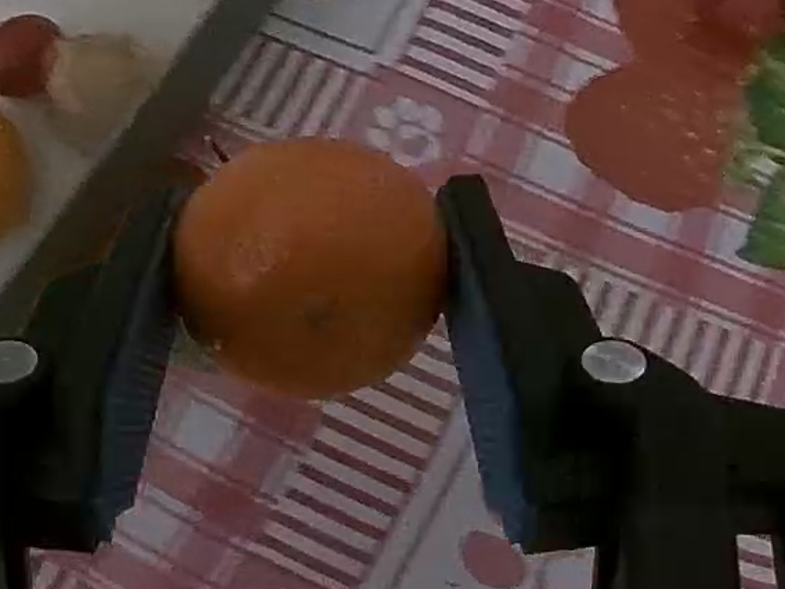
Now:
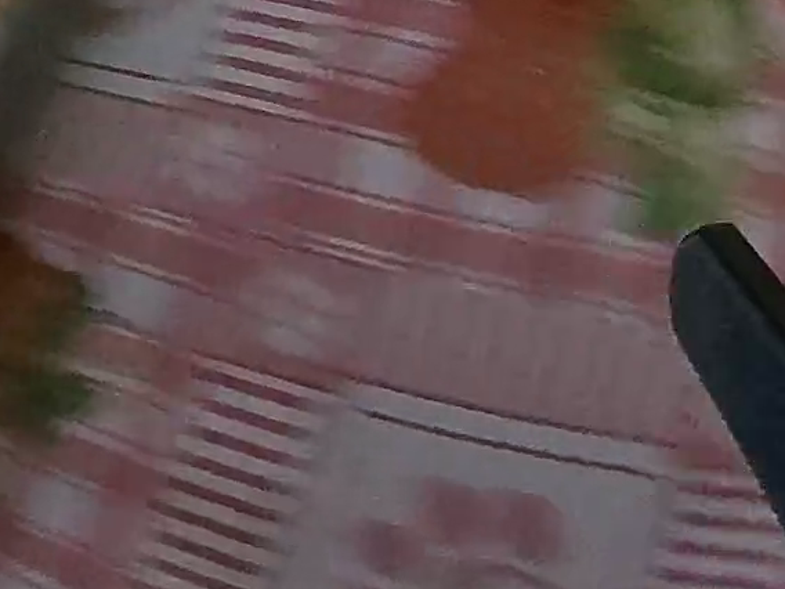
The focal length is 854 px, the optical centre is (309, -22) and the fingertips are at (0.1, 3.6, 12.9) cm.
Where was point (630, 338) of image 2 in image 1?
[732, 344]
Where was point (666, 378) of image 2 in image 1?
[754, 382]
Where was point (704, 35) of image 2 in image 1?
out of view
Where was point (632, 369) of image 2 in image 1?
[728, 371]
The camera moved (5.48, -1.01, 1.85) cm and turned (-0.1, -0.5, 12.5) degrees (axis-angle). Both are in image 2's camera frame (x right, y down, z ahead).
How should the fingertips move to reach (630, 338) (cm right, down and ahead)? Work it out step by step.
Match in image 1: (732, 344)
Lens distortion: too large to triangulate
Depth ≈ 15.5 cm
Right of the camera ≈ 6.6 cm
Down from the camera ≈ 7.4 cm
Offset = (right, down, depth) - fingertips = (6.6, 7.4, 15.5) - (0.1, 3.6, 12.9) = (6.5, 3.8, 2.6) cm
Between the fingers? no
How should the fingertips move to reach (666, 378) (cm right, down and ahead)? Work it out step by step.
Match in image 1: (754, 382)
Lens distortion: too large to triangulate
Depth ≈ 14.9 cm
Right of the camera ≈ 7.3 cm
Down from the camera ≈ 8.1 cm
Offset = (right, down, depth) - fingertips = (7.3, 8.1, 14.9) - (0.1, 3.6, 12.9) = (7.2, 4.5, 2.0) cm
Between the fingers? no
